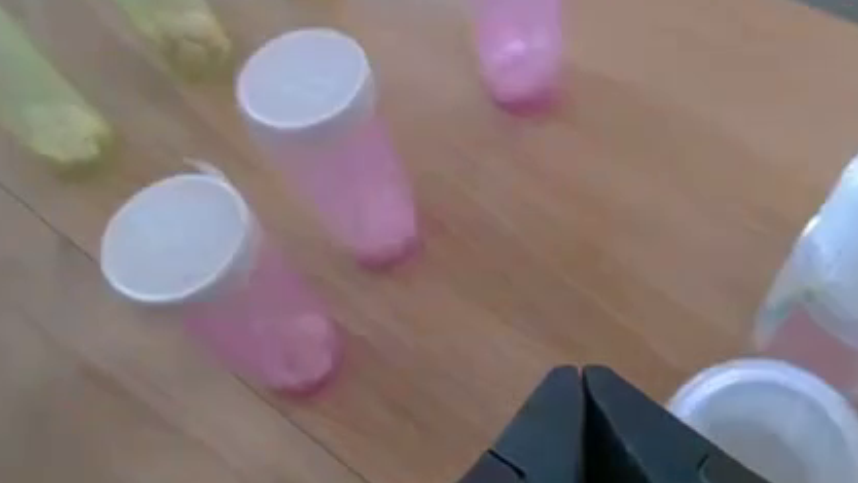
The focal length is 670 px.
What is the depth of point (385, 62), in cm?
22.3
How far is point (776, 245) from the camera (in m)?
0.182
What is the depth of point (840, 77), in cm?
20.5
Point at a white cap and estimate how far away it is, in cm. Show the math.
Pixel: (180, 239)
Opposite edges: (106, 279), (248, 208)
Apparent size = √((248 - 106)² + (279 - 208)²) = 159 px
Actual size ≈ 2.7 cm
Depth = focal length × actual size / apparent size = 670 × 2.7 / 159 = 11.4 cm
